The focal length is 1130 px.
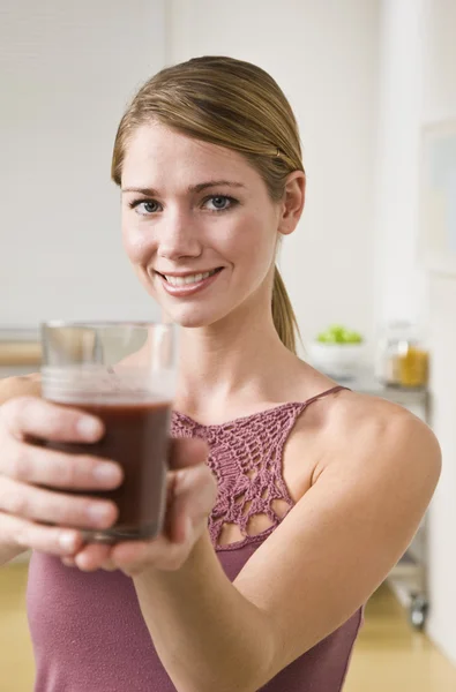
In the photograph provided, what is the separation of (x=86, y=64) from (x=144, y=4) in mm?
387

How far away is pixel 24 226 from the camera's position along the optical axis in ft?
17.1

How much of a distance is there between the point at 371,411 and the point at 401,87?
11.6ft

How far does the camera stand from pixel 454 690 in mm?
3621

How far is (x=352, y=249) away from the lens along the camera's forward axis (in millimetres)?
5230

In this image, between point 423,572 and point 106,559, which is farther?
point 423,572

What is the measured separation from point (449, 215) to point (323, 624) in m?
2.99

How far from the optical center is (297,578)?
123 cm

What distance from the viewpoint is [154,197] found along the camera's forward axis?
139 cm

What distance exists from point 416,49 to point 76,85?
161 centimetres

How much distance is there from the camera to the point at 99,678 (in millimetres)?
1415

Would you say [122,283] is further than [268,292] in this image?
Yes

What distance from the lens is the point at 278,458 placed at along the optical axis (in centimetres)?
150

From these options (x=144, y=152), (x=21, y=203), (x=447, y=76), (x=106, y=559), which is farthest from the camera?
(x=21, y=203)

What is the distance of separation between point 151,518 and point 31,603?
761 mm

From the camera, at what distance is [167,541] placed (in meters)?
0.81

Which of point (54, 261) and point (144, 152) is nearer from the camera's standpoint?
point (144, 152)

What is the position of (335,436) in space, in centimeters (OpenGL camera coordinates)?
(14, -12, -148)

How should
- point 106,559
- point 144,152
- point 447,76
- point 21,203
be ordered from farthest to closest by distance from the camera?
point 21,203
point 447,76
point 144,152
point 106,559

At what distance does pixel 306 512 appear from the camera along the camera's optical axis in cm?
133

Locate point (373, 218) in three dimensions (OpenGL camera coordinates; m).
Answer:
(0.67, 0.59, -5.22)

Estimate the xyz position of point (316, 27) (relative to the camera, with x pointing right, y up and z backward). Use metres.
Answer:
(0.41, 1.46, -5.15)

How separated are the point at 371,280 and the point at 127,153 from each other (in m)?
3.91
